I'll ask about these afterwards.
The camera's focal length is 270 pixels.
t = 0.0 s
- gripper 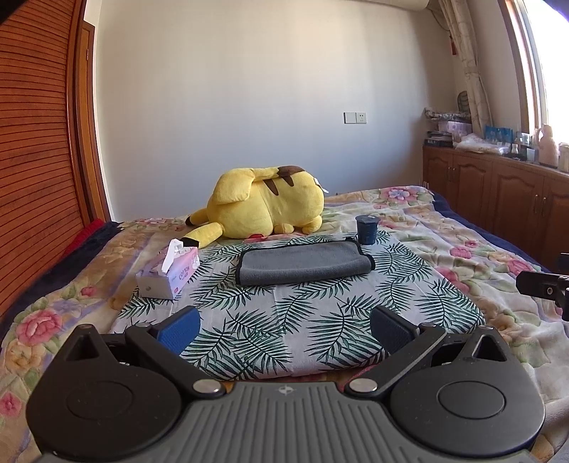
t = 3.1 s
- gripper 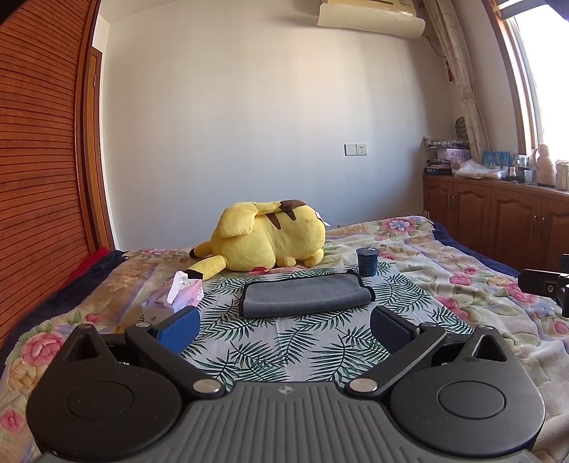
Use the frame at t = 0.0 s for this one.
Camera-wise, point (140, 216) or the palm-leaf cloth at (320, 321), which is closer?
The palm-leaf cloth at (320, 321).
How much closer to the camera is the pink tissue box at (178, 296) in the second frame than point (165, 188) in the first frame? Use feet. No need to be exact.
4 feet.
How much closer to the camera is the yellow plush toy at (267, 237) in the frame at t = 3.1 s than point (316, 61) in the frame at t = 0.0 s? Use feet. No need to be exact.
2 feet.
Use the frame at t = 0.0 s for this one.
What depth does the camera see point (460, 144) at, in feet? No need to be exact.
4 feet.
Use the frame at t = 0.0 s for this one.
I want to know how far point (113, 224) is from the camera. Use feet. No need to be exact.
3 feet.
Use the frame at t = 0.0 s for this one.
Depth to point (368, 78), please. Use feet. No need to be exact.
5 feet.
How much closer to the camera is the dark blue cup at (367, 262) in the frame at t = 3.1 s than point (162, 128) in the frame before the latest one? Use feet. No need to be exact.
3 feet.
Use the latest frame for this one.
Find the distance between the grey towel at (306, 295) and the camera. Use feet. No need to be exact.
2 feet.
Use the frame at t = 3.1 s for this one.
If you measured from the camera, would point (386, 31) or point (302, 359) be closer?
Point (302, 359).
